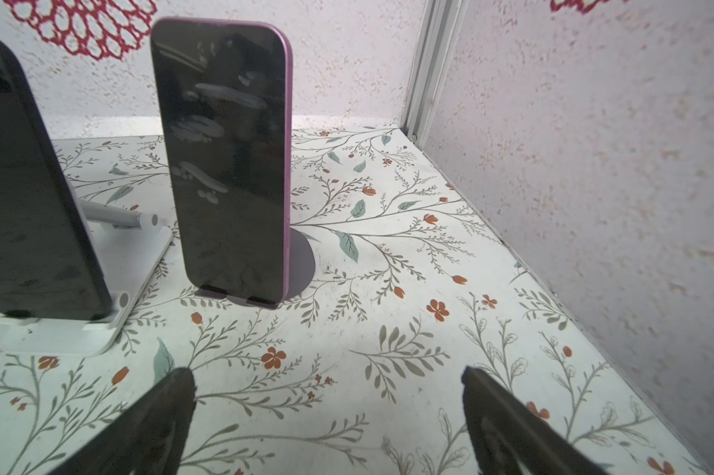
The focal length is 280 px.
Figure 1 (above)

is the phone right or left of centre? left
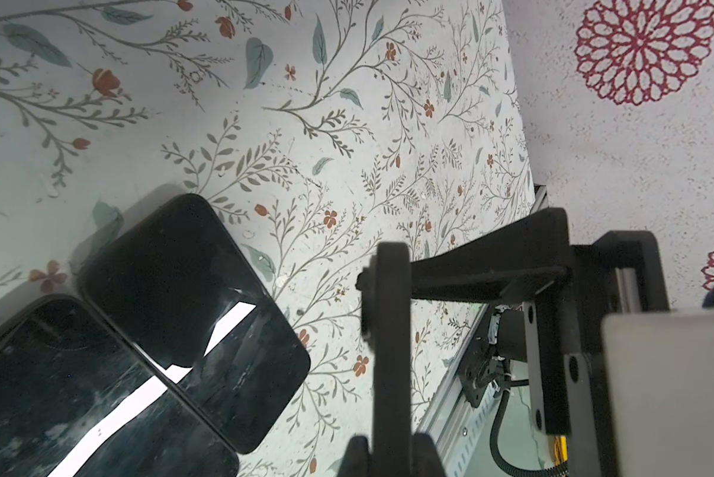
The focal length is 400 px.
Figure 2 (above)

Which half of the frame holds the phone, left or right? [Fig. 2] left
